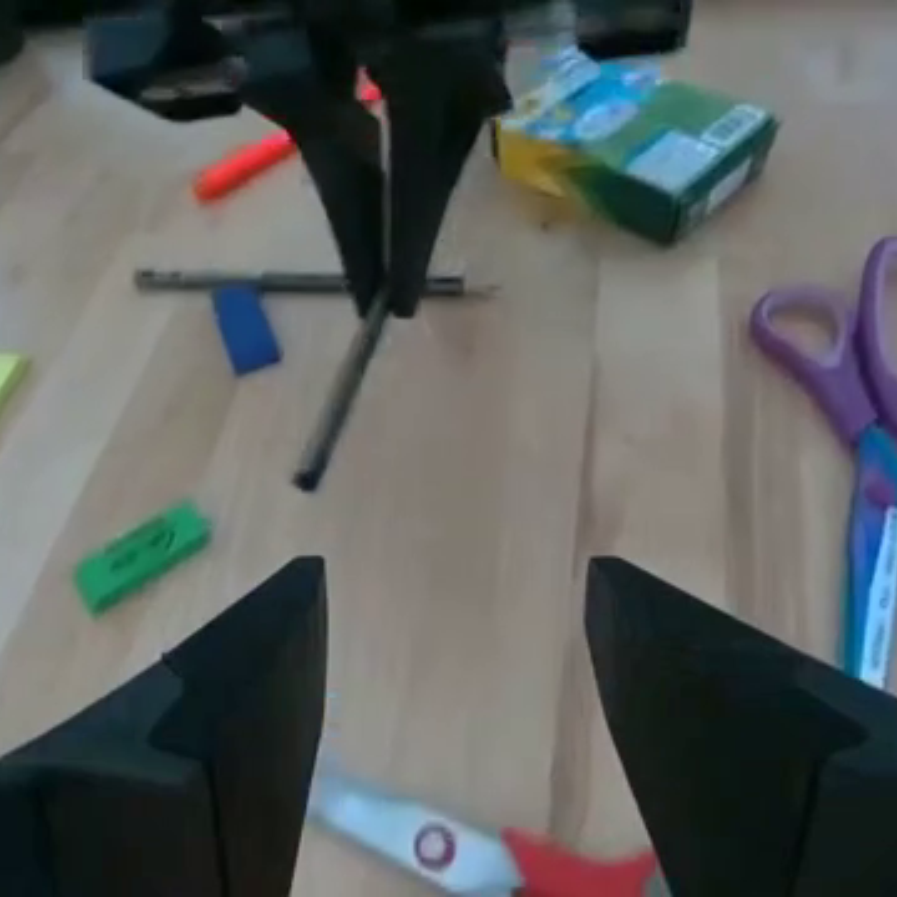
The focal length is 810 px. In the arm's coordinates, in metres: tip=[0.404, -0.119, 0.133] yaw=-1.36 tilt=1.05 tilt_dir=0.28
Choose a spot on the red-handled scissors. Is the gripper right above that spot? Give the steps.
Red-handled scissors: at (477, 860)
Spot straight below the gripper: (487, 845)
Error right in the image: about -0.003 m
Error up in the image: about -0.003 m
Image right, in the arm's axes = (cos(yaw), sin(yaw)) = (cos(-1.36), sin(-1.36)) = (0.209, -0.978)
Image up, in the arm's axes = (-sin(yaw), cos(yaw)) = (0.978, 0.209)
Move = error right * image right + error up * image up = -0.003 * (0.209, -0.978) + (-0.003) * (0.978, 0.209) = (-0.004, 0.002) m
Target = tip + move = (0.404, -0.119) + (-0.004, 0.002) = (0.400, -0.117) m
Distance to move = sqrt((-0.004)^2 + 0.002^2) = 0.004 m
Lined up (within 0.02 m)? 0.004 < 0.02, so yes
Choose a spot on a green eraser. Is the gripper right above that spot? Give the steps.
Green eraser: at (168, 539)
Spot straight below the gripper: (487, 845)
Error right in the image: about -0.104 m
Error up in the image: about 0.103 m
Image right, in the arm's axes = (cos(yaw), sin(yaw)) = (cos(-1.36), sin(-1.36)) = (0.209, -0.978)
Image up, in the arm's axes = (-sin(yaw), cos(yaw)) = (0.978, 0.209)
Move = error right * image right + error up * image up = -0.104 * (0.209, -0.978) + 0.103 * (0.978, 0.209) = (0.079, 0.123) m
Target = tip + move = (0.404, -0.119) + (0.079, 0.123) = (0.483, 0.004) m
Distance to move = sqrt(0.079^2 + 0.123^2) = 0.146 m
Lined up (within 0.02 m)? 0.146 >= 0.02, so no
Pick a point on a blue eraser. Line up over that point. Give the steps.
Blue eraser: at (240, 310)
Spot straight below the gripper: (487, 845)
Error right in the image: about -0.090 m
Error up in the image: about 0.220 m
Image right, in the arm's axes = (cos(yaw), sin(yaw)) = (cos(-1.36), sin(-1.36)) = (0.209, -0.978)
Image up, in the arm's axes = (-sin(yaw), cos(yaw)) = (0.978, 0.209)
Move = error right * image right + error up * image up = -0.090 * (0.209, -0.978) + 0.220 * (0.978, 0.209) = (0.196, 0.134) m
Target = tip + move = (0.404, -0.119) + (0.196, 0.134) = (0.600, 0.015) m
Distance to move = sqrt(0.196^2 + 0.134^2) = 0.237 m
Lined up before the move (within 0.02 m)? 0.237 >= 0.02, so no
